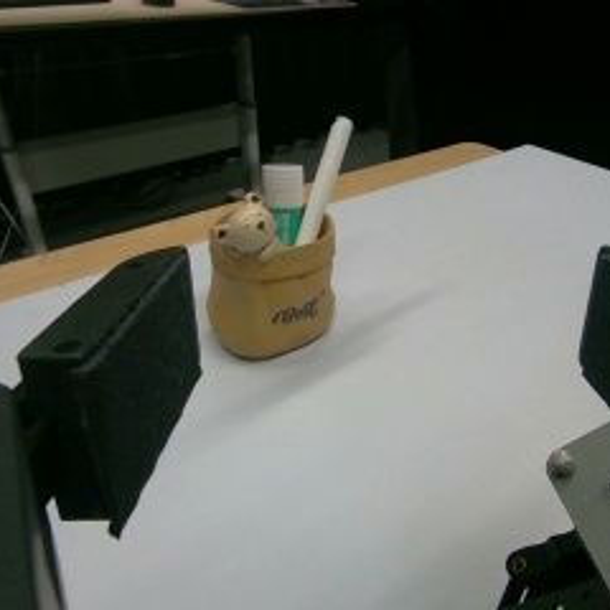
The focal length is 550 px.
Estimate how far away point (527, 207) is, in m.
0.57
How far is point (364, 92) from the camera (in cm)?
269.4
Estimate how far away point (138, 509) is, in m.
0.26
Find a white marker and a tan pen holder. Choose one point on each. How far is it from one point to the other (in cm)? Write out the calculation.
White marker: at (329, 169), depth ~ 35.0 cm
Tan pen holder: at (268, 298), depth ~ 32.8 cm
Difference across the image ~ 9.0 cm
Depth difference = 35.0 - 32.8 = 2.2 cm
Distance = sqrt(difference across the image**2 + depth difference**2) = sqrt(9.0**2 + 2.2**2) = 9.3 cm
